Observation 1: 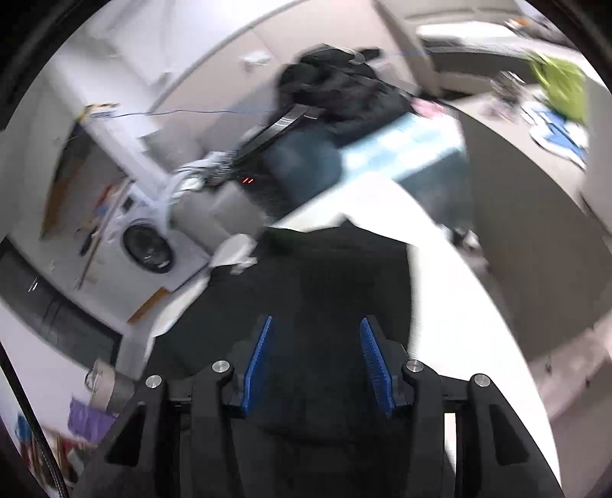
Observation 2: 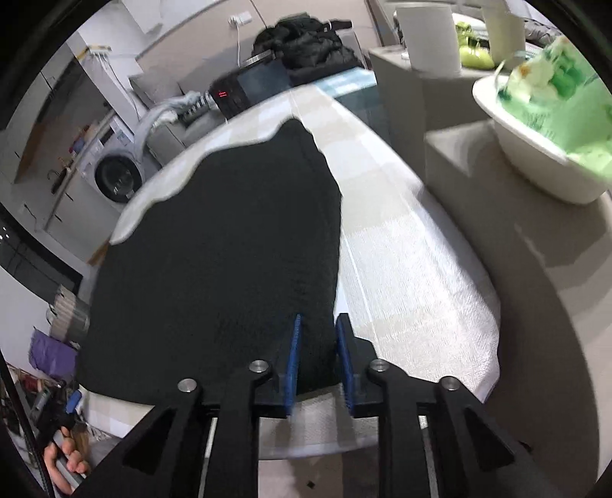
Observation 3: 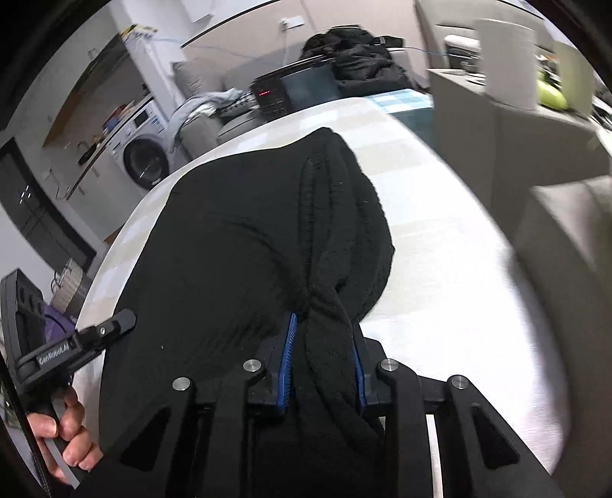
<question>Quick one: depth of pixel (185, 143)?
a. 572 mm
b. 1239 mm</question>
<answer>b</answer>
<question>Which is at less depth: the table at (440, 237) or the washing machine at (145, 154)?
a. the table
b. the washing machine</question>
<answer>a</answer>
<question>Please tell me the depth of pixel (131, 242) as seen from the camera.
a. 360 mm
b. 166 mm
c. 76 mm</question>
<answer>a</answer>
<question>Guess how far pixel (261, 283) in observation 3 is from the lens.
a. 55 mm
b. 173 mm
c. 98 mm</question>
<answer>b</answer>
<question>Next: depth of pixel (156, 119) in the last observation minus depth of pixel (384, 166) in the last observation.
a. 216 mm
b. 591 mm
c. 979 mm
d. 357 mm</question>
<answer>c</answer>
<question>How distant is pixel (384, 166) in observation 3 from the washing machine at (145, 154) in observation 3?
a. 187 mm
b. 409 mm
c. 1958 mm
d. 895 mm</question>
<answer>c</answer>
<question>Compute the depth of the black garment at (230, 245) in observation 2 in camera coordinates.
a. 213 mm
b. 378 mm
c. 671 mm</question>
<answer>a</answer>
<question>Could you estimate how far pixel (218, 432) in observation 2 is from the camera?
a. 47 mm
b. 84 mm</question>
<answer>a</answer>
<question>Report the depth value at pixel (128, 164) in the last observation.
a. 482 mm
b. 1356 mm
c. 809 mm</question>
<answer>b</answer>
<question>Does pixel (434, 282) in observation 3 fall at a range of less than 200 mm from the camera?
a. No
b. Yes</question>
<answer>b</answer>
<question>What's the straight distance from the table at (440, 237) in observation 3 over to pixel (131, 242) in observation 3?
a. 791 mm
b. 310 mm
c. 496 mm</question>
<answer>c</answer>
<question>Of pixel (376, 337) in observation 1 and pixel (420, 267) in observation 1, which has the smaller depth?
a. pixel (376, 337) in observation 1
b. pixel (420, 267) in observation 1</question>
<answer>a</answer>
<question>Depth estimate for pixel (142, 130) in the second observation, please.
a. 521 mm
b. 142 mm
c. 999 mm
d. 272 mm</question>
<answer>c</answer>
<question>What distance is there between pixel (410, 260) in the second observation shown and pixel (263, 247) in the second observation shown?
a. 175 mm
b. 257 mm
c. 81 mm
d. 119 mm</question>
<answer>d</answer>
